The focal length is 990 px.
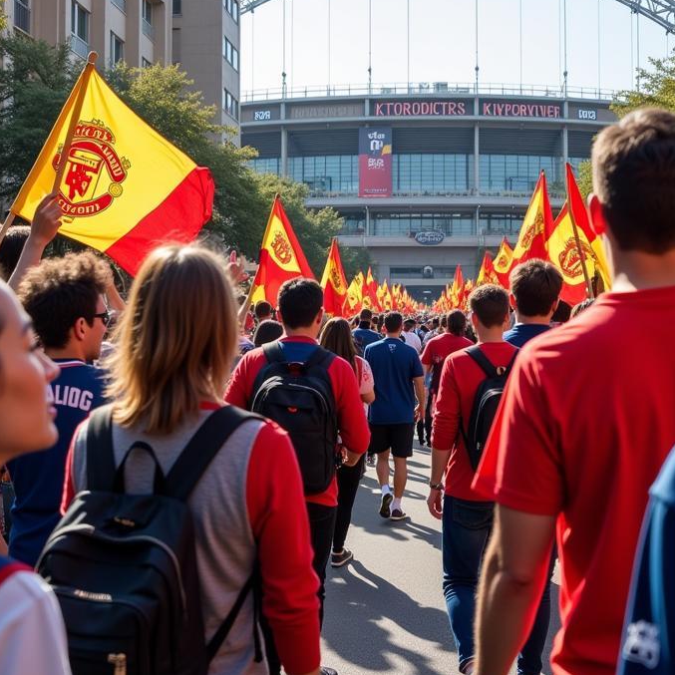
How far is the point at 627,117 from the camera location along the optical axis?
2088mm

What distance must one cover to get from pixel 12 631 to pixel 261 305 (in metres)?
9.53

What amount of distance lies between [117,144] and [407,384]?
4.41 m

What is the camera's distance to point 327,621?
244 inches

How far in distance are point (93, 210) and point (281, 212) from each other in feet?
18.5

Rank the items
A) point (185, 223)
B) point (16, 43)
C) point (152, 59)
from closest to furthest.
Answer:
point (185, 223) → point (16, 43) → point (152, 59)

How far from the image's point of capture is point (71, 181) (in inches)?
225

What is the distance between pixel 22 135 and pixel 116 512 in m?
24.0

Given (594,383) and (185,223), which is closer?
(594,383)

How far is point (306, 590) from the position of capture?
2284 mm

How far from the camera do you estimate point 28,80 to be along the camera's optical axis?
2644 centimetres

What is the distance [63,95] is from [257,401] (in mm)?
22516

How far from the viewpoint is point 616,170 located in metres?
2.07

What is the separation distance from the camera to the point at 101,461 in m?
2.24

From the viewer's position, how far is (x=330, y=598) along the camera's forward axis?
678cm

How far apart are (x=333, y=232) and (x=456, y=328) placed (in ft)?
157

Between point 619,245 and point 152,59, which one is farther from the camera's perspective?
point 152,59

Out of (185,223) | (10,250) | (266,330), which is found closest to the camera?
(10,250)

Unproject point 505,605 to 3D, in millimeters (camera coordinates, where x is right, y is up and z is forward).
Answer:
(354, -566, 2092)

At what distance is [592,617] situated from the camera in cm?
201

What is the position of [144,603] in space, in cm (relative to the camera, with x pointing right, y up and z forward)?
(-37, -51, 193)

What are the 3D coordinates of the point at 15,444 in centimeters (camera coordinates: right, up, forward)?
(-45, -15, 141)

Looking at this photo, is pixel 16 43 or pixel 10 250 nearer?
pixel 10 250
